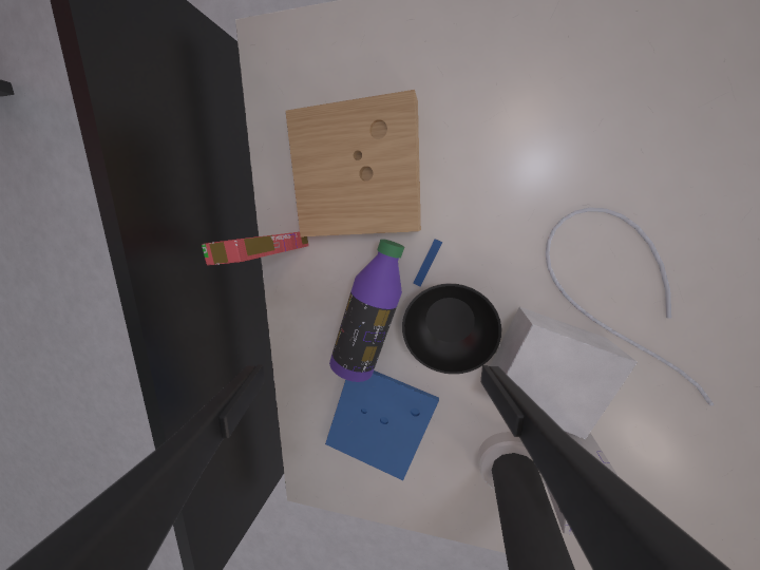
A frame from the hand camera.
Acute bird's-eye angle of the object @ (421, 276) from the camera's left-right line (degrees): 66°
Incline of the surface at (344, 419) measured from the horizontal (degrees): 0°
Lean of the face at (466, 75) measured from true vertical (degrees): 90°
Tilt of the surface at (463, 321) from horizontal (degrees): 0°
